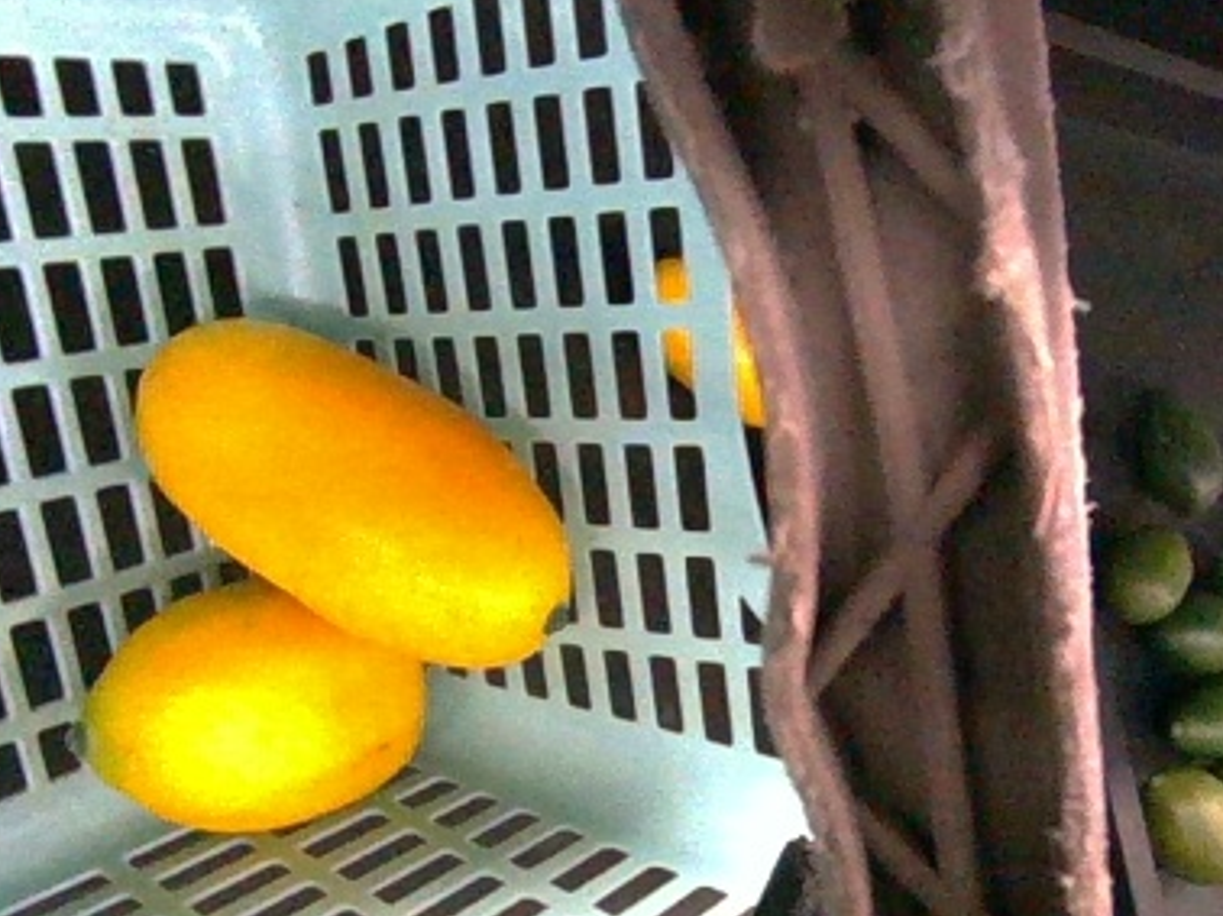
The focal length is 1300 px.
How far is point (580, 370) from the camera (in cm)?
29.1
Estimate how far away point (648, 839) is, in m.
0.312
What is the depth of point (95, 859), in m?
0.312
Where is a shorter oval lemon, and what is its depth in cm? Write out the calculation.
Pixel: (250, 707)
Edge pixels: (119, 654), (383, 784)
Span in the image = √((383 − 119)² + (784 − 654)²) = 294 px
Real span ≈ 6.8 cm
Distance = focal length × real span ÷ span in the image = 1300 × 6.8 ÷ 294 = 30.1 cm
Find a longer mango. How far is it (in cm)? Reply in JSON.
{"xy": [360, 493], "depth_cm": 28.0}
